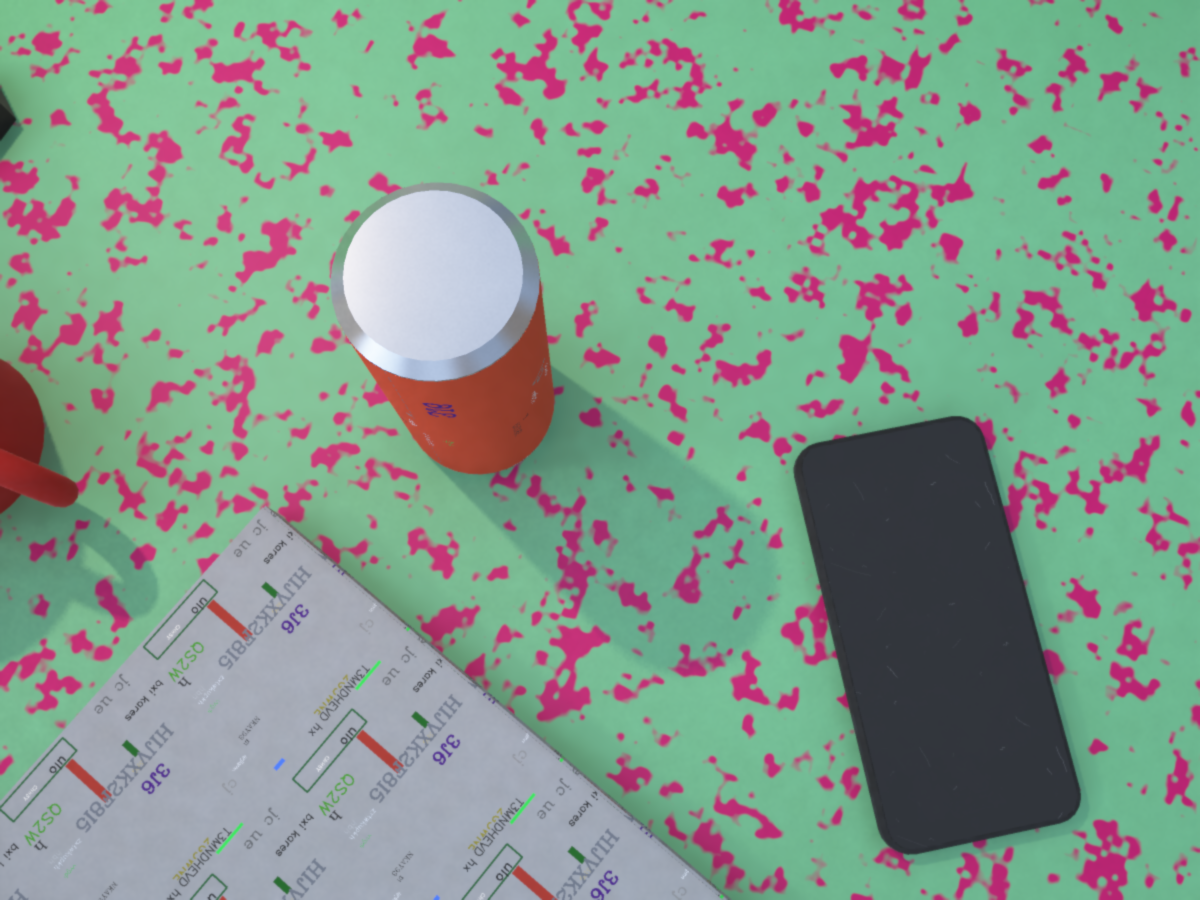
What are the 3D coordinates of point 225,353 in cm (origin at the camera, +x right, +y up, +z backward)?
(-13.5, 3.5, -43.7)

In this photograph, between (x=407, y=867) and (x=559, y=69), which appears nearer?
(x=407, y=867)

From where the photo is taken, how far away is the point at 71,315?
439 mm

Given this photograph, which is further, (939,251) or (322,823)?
(939,251)

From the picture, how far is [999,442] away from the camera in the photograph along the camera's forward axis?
43.2cm

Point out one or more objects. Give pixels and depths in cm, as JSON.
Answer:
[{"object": "phone", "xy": [935, 636], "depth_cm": 41.0}]

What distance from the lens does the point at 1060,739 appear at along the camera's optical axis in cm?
40.3

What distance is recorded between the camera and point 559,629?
1.370ft

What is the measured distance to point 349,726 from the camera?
39.1cm

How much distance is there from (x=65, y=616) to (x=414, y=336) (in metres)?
0.201

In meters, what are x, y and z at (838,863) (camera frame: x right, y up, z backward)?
(0.079, -0.138, -0.402)

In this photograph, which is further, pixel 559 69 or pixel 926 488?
pixel 559 69

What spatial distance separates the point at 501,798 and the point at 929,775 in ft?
0.464

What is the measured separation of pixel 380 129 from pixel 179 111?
0.076m

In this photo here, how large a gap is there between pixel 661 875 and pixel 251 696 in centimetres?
14.4

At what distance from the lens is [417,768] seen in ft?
1.275

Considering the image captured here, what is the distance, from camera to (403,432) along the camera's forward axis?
431 mm

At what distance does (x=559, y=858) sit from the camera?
0.383m
